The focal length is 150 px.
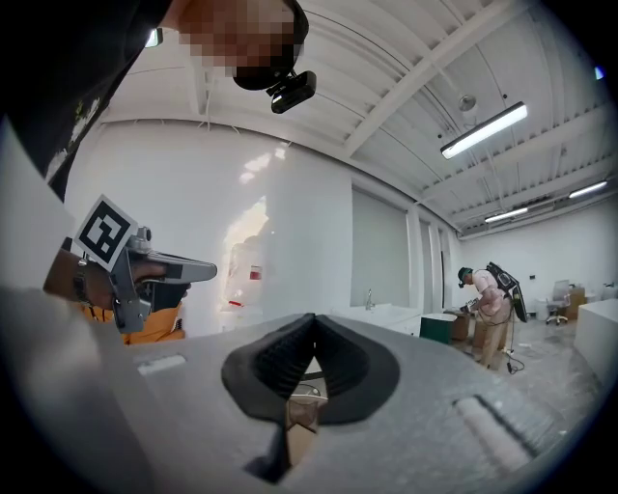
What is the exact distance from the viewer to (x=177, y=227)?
1.053 m

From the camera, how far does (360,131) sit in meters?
1.443

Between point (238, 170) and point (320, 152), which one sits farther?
point (320, 152)

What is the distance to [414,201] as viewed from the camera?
8.579 ft

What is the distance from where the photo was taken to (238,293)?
38.00 inches

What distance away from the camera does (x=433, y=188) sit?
2.223 m

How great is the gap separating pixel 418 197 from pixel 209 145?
345.4 centimetres

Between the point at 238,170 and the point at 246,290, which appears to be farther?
the point at 238,170

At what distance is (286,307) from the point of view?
1313 mm

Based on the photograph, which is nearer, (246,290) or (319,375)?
(246,290)

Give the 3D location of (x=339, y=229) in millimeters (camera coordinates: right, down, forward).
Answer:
(335, -176, 1720)

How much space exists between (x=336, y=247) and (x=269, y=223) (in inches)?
30.79

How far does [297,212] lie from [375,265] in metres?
1.374

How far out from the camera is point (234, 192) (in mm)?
1320

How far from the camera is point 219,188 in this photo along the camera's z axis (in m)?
1.268

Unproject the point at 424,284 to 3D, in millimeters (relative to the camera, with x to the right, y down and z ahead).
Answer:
(2385, 855, 2568)

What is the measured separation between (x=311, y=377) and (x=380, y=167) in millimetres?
3022

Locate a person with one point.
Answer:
[487,309]
